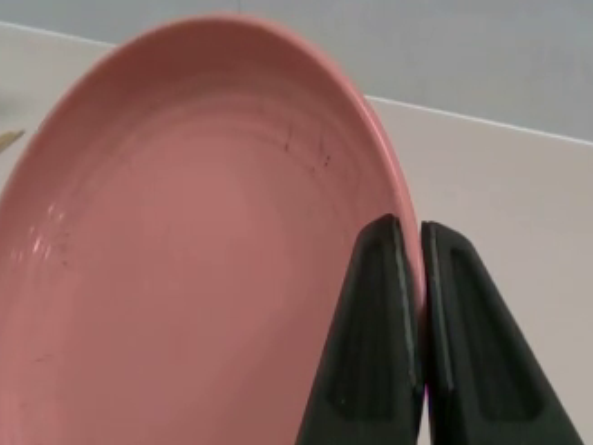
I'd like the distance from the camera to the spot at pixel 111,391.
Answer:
18.2 centimeters
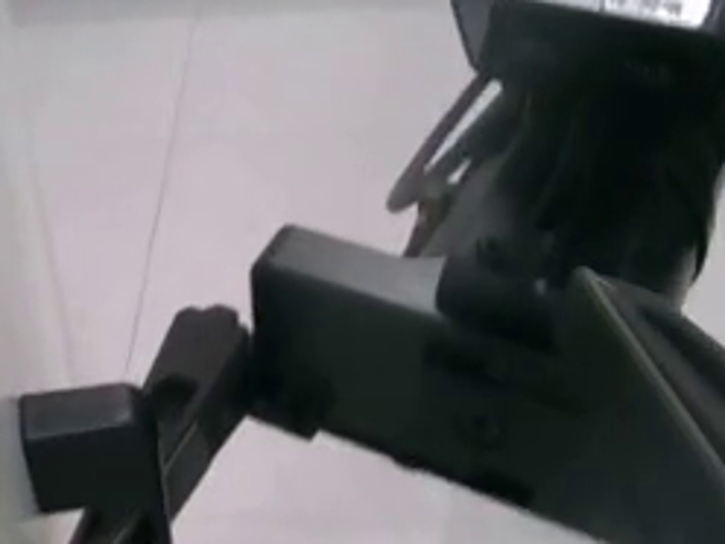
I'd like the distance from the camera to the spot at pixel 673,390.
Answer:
10.7 centimeters
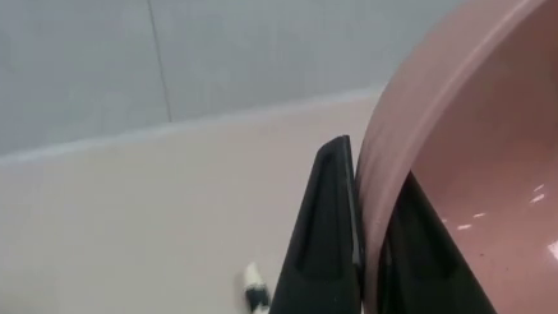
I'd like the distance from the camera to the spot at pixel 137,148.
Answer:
62.5 centimeters
